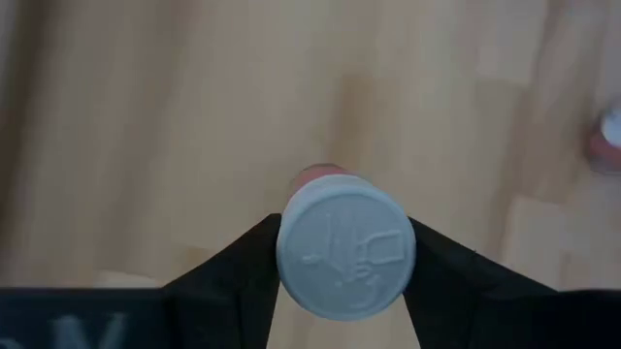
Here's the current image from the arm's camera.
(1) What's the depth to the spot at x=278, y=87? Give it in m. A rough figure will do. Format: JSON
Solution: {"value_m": 0.22}
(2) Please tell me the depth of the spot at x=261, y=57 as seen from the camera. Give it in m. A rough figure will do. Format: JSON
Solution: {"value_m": 0.22}
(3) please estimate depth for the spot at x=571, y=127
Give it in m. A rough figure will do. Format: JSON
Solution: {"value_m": 0.23}
